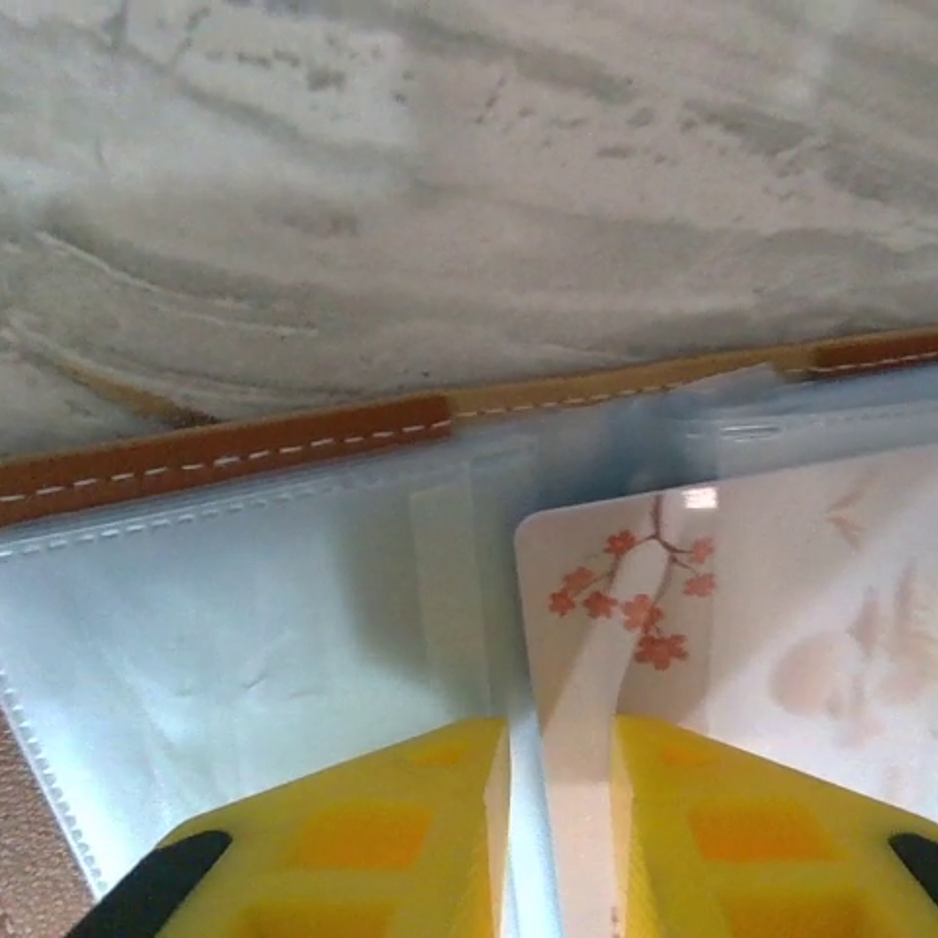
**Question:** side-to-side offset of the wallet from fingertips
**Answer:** Left 1.6 cm

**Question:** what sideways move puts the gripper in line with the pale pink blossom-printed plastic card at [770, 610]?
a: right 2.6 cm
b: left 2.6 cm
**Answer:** a

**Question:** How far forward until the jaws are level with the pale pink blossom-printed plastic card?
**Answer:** 1.0 cm

